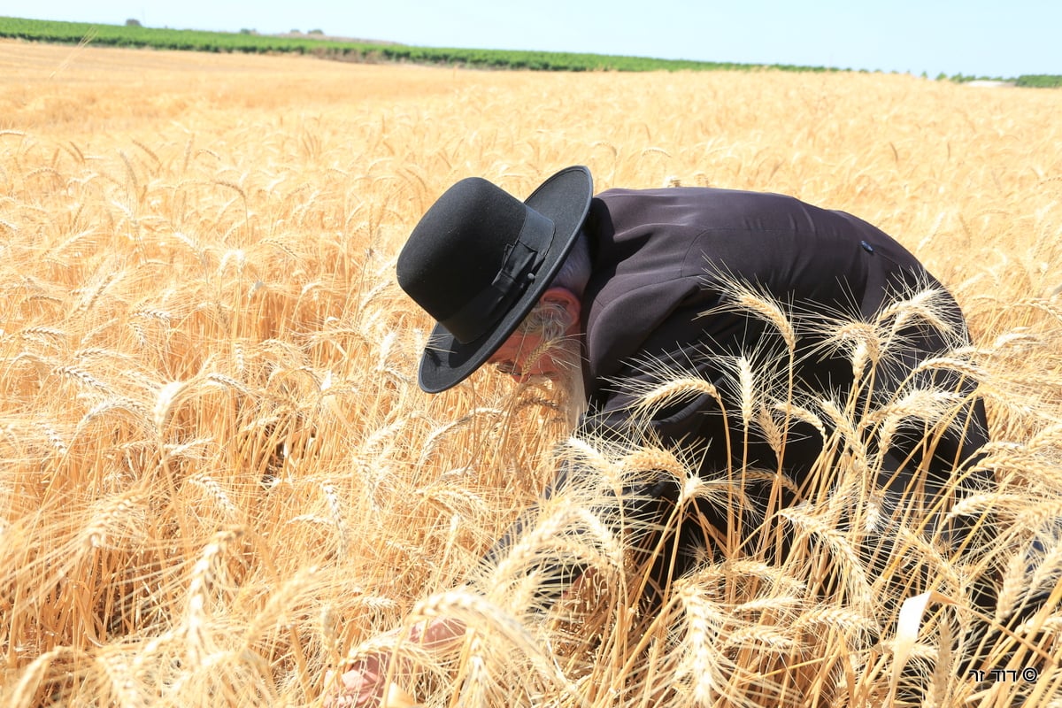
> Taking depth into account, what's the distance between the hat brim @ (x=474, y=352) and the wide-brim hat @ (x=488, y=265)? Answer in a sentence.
The distance is about 108 millimetres.
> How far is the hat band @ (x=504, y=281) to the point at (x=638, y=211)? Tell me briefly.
About 222 millimetres.
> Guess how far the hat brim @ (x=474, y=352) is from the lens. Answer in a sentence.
It's about 1159 millimetres away.
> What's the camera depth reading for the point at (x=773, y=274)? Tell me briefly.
1187 millimetres or so.
